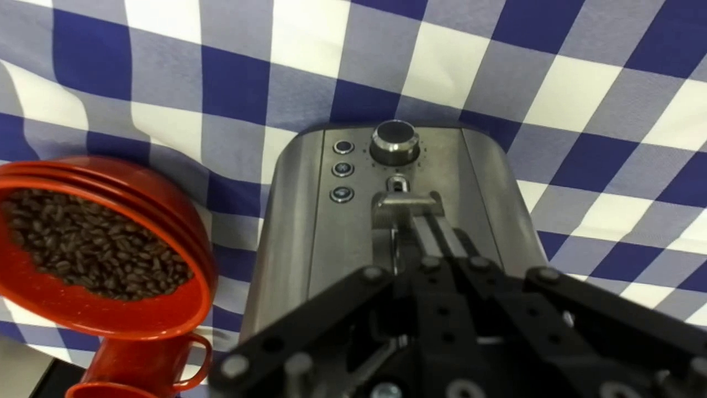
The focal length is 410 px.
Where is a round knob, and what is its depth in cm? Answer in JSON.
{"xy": [395, 145], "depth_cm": 20.1}
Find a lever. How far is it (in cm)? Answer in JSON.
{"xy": [406, 206], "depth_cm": 16.9}
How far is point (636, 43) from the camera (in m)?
0.218
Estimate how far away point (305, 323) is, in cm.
9.9
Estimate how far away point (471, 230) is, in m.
0.180
